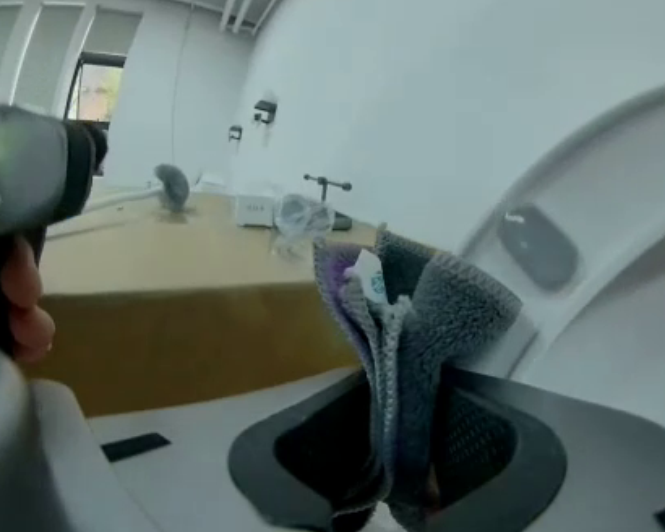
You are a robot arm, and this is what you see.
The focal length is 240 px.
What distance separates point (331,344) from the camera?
23.9 centimeters
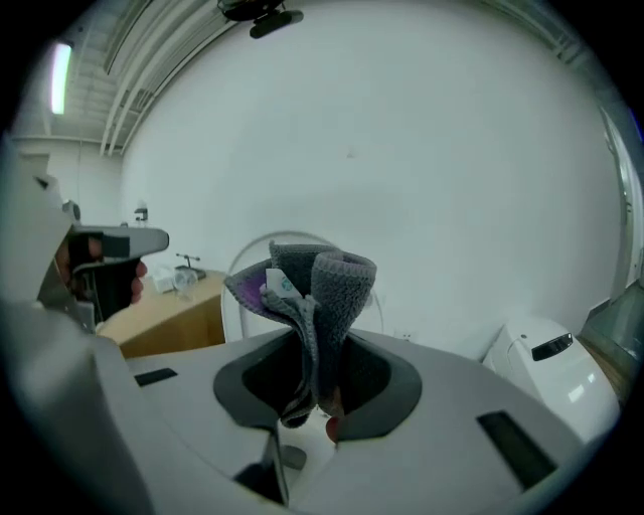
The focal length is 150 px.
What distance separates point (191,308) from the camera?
31.5 centimeters
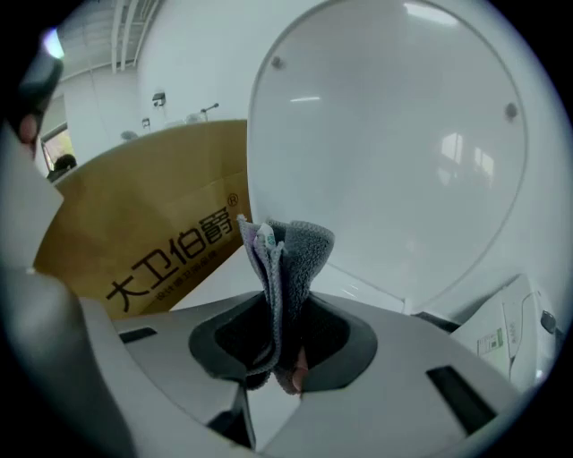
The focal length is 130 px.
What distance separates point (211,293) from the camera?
19.9 centimeters
